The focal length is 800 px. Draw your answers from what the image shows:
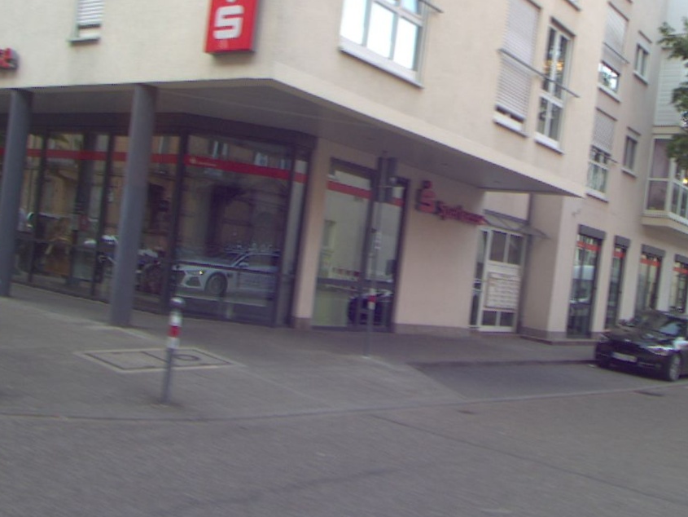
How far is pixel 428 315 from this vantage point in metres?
16.8

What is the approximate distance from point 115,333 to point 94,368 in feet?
7.16

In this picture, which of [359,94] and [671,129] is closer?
[359,94]

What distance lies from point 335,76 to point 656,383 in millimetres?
9331

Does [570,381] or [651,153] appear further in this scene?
[651,153]

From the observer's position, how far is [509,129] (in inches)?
546

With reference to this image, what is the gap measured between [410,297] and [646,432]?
24.9ft

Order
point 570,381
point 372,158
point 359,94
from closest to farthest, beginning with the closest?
1. point 359,94
2. point 570,381
3. point 372,158

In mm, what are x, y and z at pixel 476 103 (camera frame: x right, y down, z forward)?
(2173, -2423, 12964)

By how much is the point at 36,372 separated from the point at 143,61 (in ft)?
15.5

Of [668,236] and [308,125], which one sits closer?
[308,125]

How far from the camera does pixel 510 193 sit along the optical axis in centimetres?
1972

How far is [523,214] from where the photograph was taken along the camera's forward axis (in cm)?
2036

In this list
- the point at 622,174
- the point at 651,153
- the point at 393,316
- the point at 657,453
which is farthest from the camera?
the point at 651,153

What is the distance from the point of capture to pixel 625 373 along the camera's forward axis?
16224mm

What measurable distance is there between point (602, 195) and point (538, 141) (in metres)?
8.40

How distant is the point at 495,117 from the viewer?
1344cm

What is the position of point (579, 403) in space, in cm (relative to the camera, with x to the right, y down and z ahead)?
(339, 199, 1121)

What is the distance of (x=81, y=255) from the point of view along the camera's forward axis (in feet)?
58.5

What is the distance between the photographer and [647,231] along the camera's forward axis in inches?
984

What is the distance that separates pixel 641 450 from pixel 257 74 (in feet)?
19.4

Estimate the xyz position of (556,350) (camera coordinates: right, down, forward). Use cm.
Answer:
(488, 202, 1794)

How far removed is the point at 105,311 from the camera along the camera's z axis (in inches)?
499
